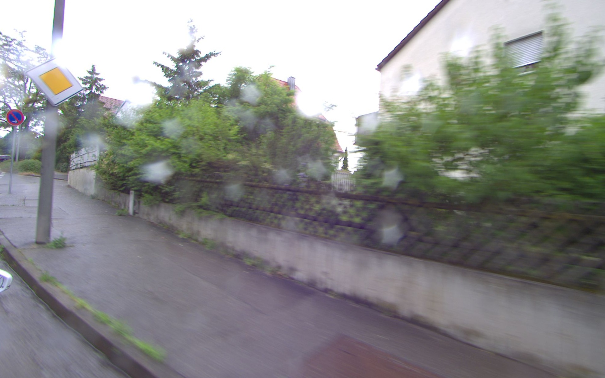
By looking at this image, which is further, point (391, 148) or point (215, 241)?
point (215, 241)

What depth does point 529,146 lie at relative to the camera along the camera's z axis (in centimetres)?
325

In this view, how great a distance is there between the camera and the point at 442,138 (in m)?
3.73

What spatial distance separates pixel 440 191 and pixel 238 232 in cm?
358

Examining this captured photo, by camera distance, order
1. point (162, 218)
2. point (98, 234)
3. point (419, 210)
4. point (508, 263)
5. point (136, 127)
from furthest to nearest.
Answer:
point (136, 127), point (162, 218), point (98, 234), point (419, 210), point (508, 263)

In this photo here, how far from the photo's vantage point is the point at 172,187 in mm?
7795

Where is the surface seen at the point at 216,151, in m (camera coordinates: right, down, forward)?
(-2.25, -1.14, 8.02)

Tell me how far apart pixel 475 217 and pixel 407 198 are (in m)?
0.76

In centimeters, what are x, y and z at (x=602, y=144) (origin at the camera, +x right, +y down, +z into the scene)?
(333, -57, 347)

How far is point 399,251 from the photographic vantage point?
13.6 feet

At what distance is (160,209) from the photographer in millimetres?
8081

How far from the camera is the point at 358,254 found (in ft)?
13.4

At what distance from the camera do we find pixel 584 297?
107 inches

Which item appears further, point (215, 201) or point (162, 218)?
point (162, 218)

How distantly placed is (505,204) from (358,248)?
1.83 m

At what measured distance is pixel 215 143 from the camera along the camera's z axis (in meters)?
8.83

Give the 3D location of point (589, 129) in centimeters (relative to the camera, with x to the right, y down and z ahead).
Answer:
(315, -72, 343)

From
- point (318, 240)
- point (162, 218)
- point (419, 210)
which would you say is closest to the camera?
point (419, 210)

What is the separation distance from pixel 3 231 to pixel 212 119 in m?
5.92

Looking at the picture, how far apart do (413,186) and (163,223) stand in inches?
253

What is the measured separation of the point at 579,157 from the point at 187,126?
8.15 meters

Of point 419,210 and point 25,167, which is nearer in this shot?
point 419,210

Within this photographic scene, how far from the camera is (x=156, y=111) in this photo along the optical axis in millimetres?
9044
